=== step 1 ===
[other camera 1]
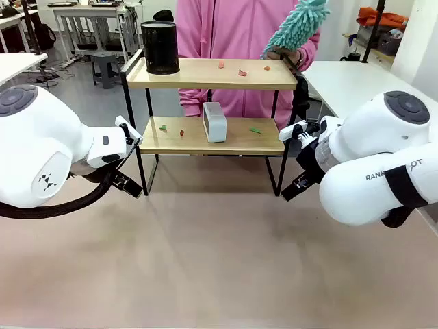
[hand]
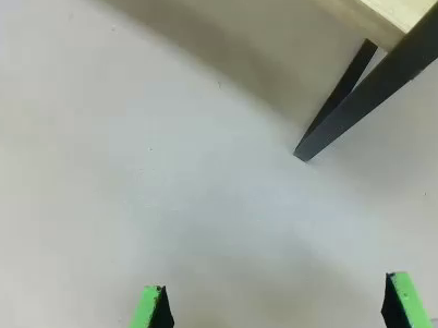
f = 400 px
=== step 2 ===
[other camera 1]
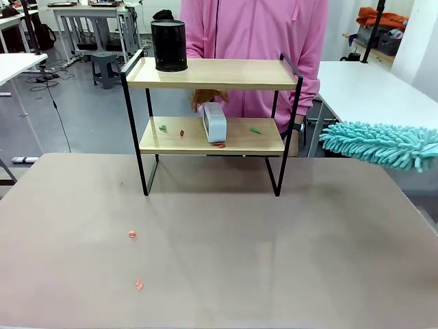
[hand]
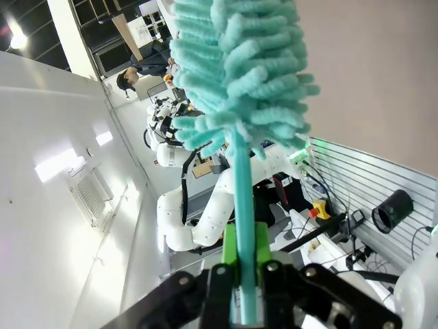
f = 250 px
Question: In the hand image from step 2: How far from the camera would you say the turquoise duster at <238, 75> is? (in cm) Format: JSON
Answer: {"answer_cm": 11.4}

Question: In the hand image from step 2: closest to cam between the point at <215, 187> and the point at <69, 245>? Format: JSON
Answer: {"answer": "point at <215, 187>"}

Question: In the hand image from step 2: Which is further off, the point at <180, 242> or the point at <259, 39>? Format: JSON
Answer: {"answer": "point at <180, 242>"}

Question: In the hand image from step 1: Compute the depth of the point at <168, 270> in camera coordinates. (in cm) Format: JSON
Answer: {"answer_cm": 23.7}

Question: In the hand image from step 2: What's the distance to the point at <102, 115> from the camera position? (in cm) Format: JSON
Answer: {"answer_cm": 487.6}

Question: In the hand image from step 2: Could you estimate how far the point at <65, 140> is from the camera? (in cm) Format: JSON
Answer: {"answer_cm": 286.4}

